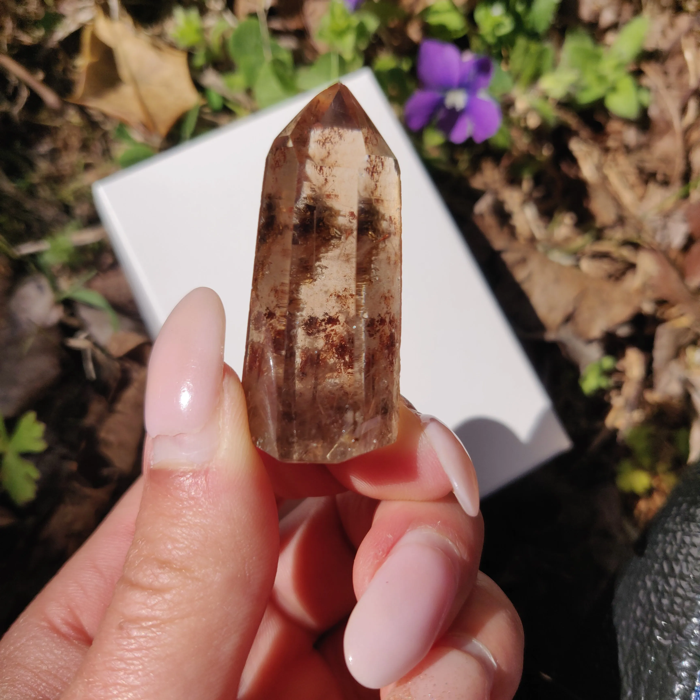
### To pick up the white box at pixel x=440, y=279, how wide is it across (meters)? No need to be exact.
0.07 m.

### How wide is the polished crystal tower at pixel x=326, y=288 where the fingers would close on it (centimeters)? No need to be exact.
2 cm.

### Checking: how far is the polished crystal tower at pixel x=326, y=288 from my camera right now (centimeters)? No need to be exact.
14 cm.

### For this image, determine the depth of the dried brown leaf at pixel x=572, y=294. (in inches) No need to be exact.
9 in.

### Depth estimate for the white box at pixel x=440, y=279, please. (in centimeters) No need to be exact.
20 cm.

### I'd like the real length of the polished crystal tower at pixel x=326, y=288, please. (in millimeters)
61 mm.

